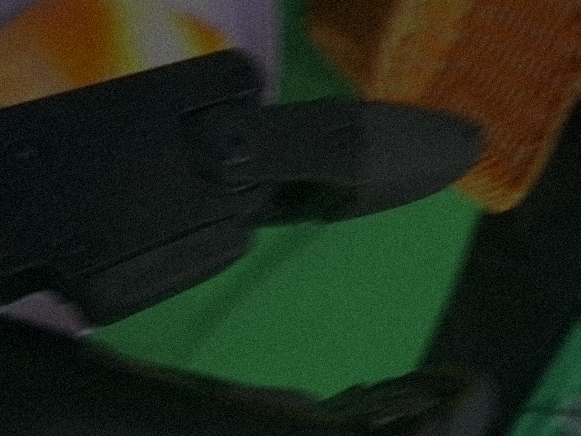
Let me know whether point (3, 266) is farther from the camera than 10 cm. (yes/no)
no
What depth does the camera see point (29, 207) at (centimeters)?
7.1 cm
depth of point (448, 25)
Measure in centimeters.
37.7 cm
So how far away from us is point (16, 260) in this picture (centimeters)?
7.0 cm
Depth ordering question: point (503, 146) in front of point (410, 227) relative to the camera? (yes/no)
yes
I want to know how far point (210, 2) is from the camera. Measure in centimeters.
25.0 cm
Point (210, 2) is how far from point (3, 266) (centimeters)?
20.2 cm
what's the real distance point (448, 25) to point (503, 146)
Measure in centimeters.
8.4 cm
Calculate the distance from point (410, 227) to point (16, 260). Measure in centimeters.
39.1 cm
